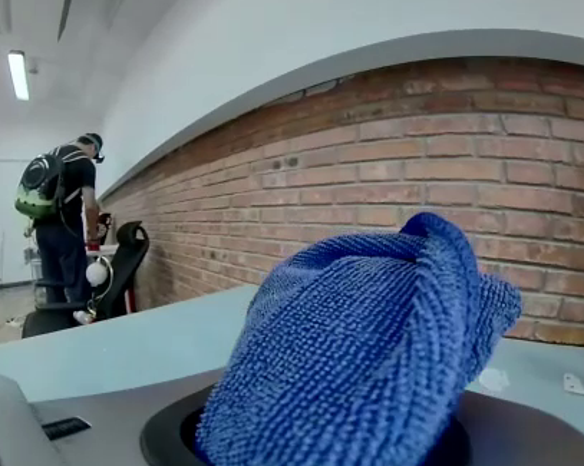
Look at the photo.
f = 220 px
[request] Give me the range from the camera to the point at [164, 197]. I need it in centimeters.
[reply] It's about 138.0 cm away.
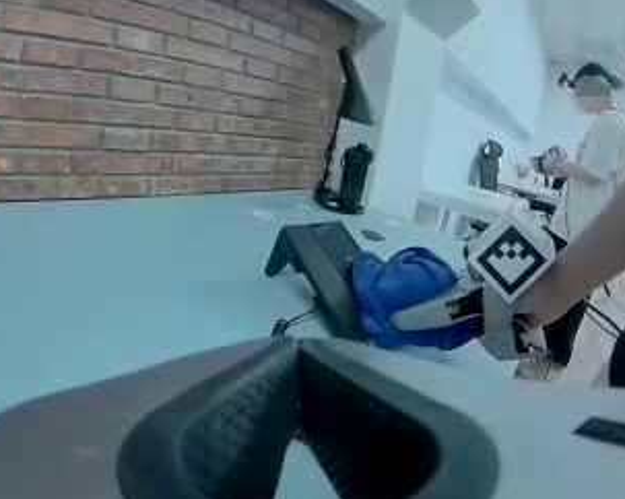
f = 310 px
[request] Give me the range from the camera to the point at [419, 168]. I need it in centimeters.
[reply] It's about 134.8 cm away.
